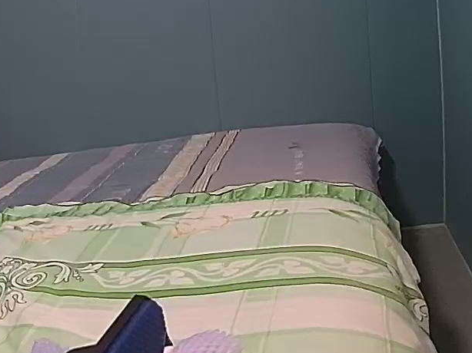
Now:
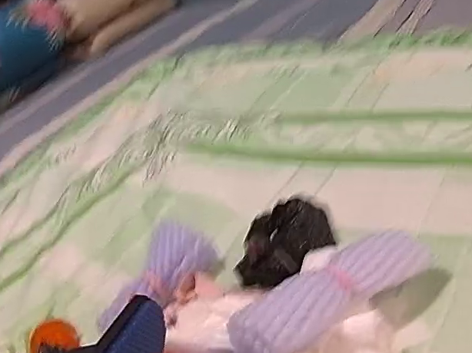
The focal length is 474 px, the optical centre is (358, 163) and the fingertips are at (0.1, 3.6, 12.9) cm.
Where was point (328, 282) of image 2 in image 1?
out of view
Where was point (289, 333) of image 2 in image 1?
out of view
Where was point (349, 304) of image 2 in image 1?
out of view
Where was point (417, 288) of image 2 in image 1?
out of view
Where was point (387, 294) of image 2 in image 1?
out of view
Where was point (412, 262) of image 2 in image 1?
[227, 348]
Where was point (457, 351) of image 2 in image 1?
out of view
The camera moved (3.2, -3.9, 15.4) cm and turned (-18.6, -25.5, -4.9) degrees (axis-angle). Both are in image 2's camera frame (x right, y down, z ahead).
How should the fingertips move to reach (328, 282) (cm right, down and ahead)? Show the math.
In image 1: out of view, so can't triangulate
Depth by eye ≈ 27.4 cm
Right of the camera ≈ -1.8 cm
Down from the camera ≈ 7.1 cm
Offset = (right, down, depth) − fingertips = (-1.8, 7.1, 27.4) − (0.1, 3.6, 12.9) = (-1.9, 3.5, 14.5) cm
Between the fingers? no
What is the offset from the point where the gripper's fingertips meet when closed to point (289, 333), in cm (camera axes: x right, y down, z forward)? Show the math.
In image 1: out of view, so can't triangulate
Depth by eye ≈ 24.0 cm
Right of the camera ≈ -3.7 cm
Down from the camera ≈ 9.1 cm
Offset = (right, down, depth) − fingertips = (-3.7, 9.1, 24.0) − (0.1, 3.6, 12.9) = (-3.8, 5.5, 11.1) cm
Between the fingers? no
